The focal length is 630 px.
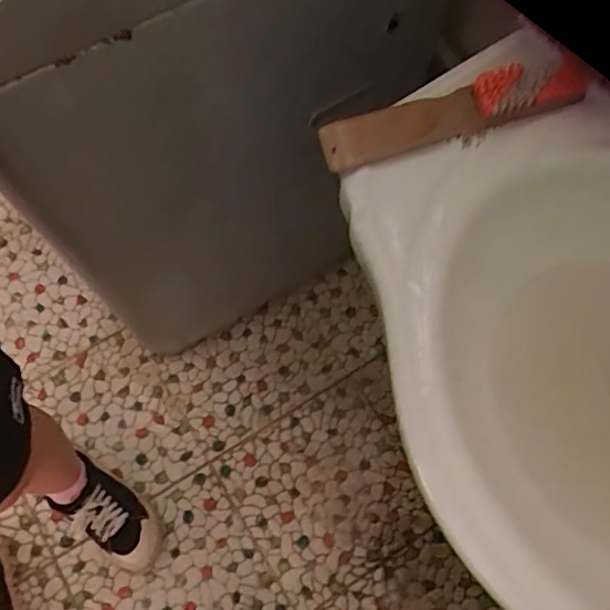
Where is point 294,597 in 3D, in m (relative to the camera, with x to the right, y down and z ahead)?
(-0.017, 0.485, 1.038)

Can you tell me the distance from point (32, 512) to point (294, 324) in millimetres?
554

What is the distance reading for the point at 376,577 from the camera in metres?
1.049

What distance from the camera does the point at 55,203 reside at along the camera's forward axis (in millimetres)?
764

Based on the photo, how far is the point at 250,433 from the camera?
1115 millimetres

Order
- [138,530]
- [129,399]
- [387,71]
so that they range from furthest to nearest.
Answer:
[129,399] → [138,530] → [387,71]

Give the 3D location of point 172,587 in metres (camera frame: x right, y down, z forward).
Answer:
(-0.221, 0.472, 1.045)

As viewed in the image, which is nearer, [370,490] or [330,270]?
[370,490]

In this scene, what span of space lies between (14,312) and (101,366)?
7.71 inches

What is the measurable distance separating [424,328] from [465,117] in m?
0.162

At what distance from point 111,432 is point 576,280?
0.873 meters

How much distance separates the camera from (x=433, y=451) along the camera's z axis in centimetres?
42.5

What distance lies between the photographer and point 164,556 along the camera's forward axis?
105.9cm

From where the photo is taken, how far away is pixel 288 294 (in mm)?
1157

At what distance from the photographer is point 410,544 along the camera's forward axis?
106.5cm

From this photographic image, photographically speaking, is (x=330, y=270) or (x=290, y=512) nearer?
(x=290, y=512)

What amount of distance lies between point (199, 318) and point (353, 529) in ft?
1.452

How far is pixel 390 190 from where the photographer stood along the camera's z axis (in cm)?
47.7

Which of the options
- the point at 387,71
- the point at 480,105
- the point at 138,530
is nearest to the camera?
the point at 480,105

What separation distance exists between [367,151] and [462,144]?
0.073 m

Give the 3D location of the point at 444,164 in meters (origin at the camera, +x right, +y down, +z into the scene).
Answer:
(0.104, -0.105, 0.467)

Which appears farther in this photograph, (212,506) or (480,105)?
(212,506)

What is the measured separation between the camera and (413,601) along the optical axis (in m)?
1.041
